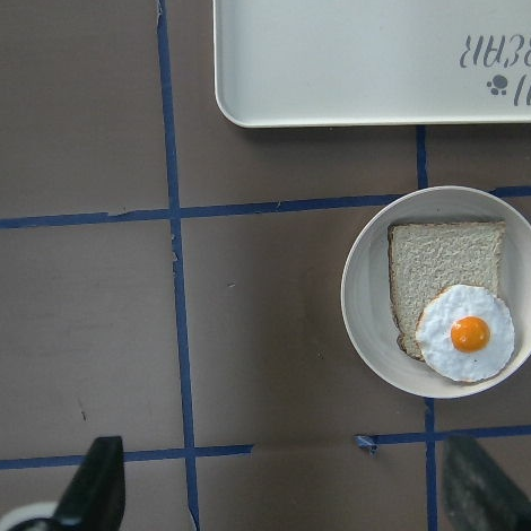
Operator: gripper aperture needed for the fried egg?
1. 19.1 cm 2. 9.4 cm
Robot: 2
